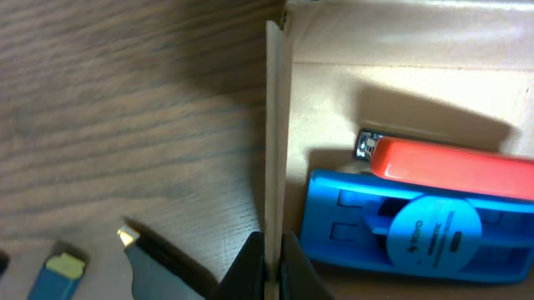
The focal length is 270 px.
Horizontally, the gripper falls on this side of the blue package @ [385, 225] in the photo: left
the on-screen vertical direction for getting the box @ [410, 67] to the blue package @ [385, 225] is down
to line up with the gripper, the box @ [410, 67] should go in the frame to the left.
